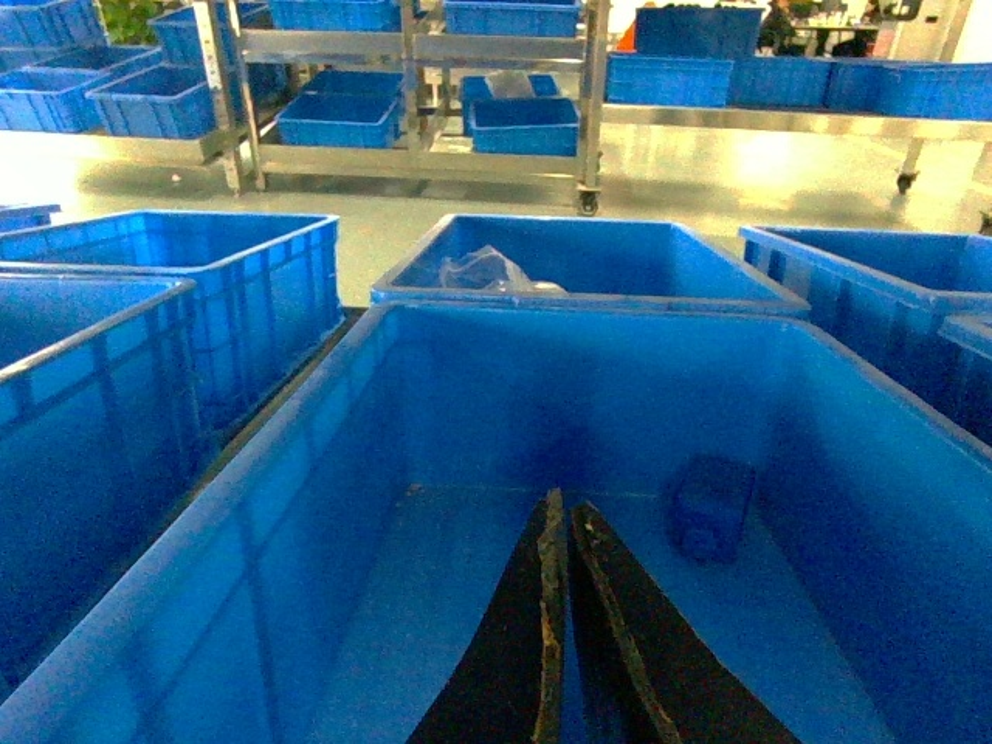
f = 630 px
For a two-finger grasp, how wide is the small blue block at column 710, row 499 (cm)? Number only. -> 4.8
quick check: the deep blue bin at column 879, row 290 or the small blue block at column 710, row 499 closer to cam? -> small blue block
